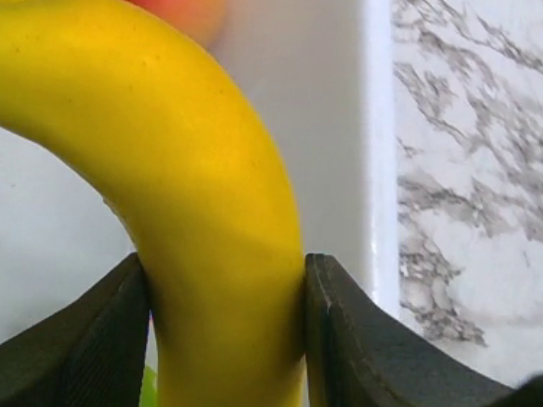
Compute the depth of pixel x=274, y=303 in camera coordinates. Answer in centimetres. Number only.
12.7
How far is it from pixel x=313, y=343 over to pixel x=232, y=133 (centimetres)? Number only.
4.0
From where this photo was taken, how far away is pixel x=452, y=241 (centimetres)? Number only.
46.1
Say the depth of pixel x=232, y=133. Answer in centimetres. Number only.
11.4
